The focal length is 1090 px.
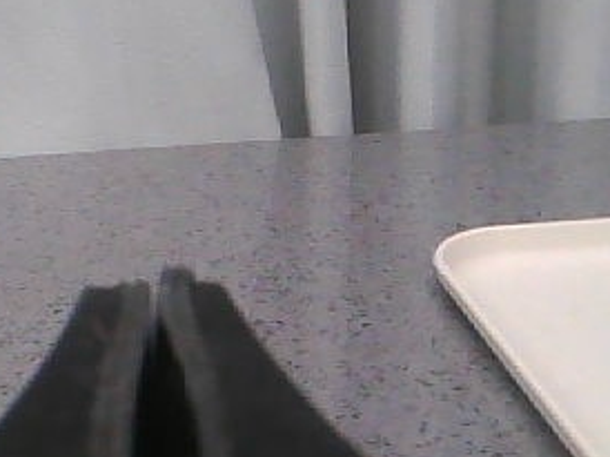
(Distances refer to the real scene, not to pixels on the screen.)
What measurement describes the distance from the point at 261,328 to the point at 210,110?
25.5cm

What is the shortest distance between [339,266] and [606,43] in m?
0.288

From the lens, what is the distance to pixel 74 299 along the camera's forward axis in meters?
0.437

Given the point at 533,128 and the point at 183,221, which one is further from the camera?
the point at 533,128

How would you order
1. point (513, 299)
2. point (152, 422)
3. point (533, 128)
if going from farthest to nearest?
point (533, 128) > point (513, 299) > point (152, 422)

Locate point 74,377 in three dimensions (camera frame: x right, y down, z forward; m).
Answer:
(-0.020, 0.013, 0.096)

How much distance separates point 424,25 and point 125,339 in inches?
22.53

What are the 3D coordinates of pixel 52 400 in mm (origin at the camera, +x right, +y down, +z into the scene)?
(-21, 14, 92)

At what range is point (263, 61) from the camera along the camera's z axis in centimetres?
64.3

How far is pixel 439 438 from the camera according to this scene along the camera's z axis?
0.343 metres

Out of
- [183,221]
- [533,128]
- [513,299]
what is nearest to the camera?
[513,299]

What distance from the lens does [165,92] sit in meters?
0.634

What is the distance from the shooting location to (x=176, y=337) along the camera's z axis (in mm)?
107

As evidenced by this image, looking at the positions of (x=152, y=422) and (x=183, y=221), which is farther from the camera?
(x=183, y=221)

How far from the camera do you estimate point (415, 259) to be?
473 mm

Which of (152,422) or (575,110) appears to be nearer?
(152,422)

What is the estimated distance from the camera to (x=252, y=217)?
0.525 metres

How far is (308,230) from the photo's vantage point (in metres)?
0.509

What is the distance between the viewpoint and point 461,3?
2.181 ft

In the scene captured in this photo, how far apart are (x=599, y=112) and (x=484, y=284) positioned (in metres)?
0.278

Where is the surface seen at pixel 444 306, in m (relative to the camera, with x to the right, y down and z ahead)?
(0.051, 0.029, 0.430)

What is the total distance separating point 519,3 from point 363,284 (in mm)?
297

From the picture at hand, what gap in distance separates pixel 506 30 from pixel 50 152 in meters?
0.288
